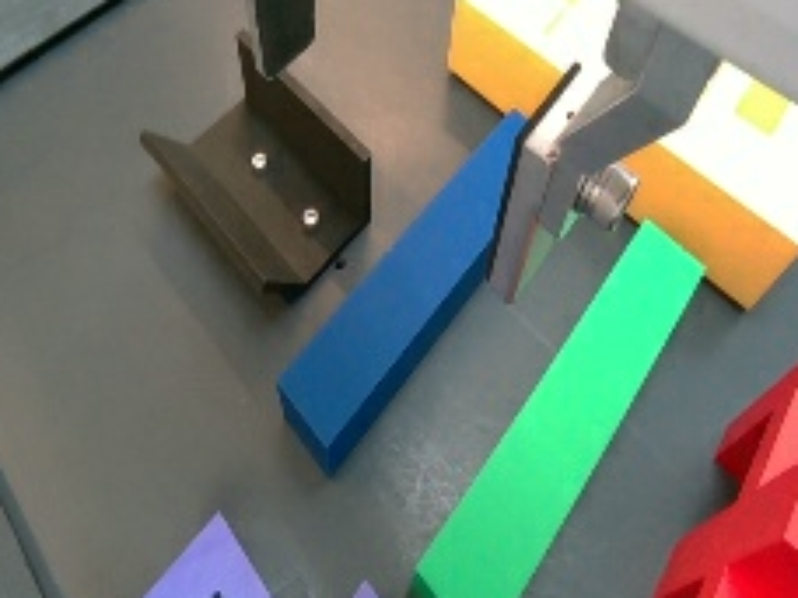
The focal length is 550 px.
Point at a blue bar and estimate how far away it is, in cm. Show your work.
Pixel: (428, 288)
Edges: (379, 259), (454, 317)
Apparent size = sqrt((454 - 379)^2 + (317 - 259)^2) = 95 px
Actual size ≈ 5.1 cm
Distance from the camera = focal length * actual size / apparent size = 550 * 5.1 / 95 = 29.5 cm
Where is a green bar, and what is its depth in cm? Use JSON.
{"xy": [575, 442], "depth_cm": 25.3}
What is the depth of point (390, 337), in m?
0.276
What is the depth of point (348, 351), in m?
0.273
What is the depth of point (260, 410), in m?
0.298
